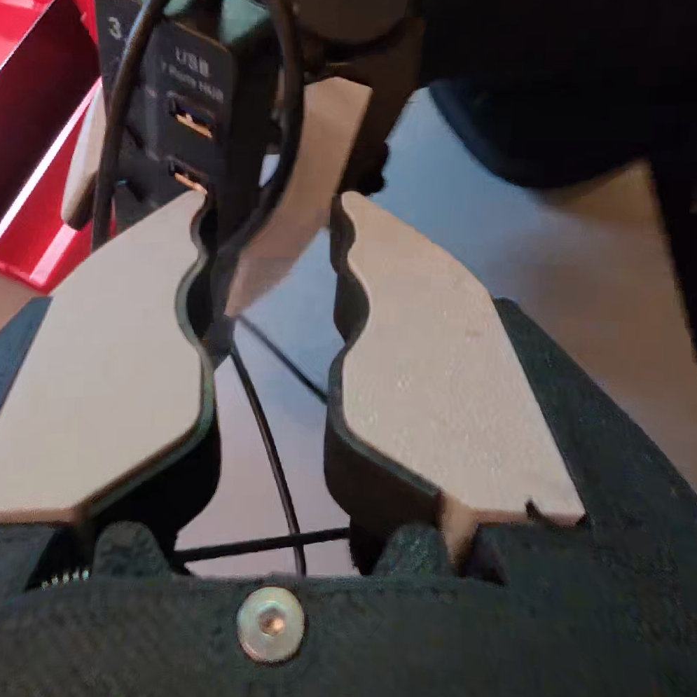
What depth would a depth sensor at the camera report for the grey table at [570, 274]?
Depth: 33.9 cm.
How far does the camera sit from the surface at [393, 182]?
Close to 36.3 cm.
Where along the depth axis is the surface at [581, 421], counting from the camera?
It's 8.1 cm away.
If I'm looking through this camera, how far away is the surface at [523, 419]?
I'd say 8.0 cm.
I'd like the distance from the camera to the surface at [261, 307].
It's about 34.9 cm away.
